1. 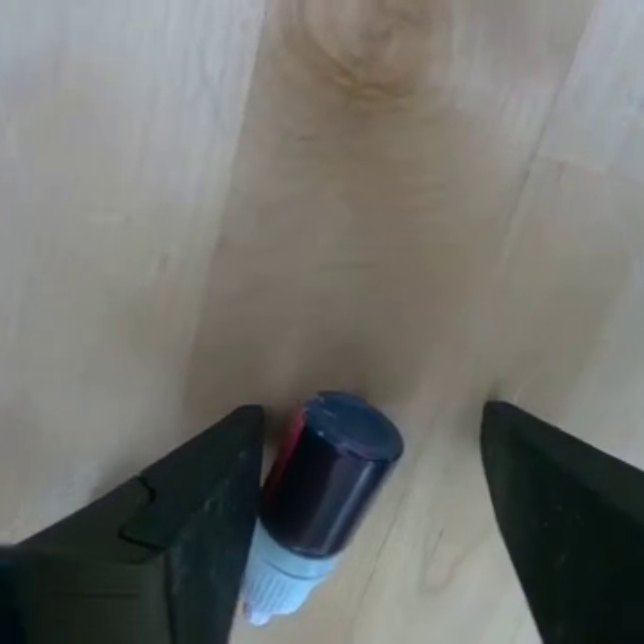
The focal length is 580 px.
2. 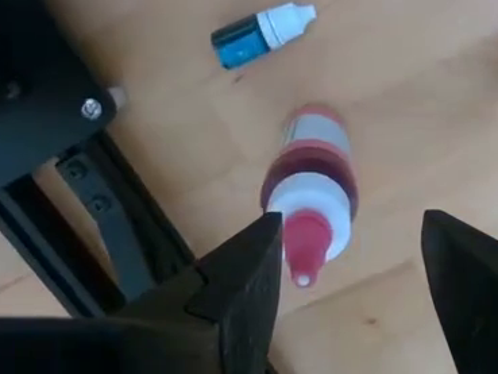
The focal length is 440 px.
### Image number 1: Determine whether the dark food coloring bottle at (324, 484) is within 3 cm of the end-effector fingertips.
Yes.

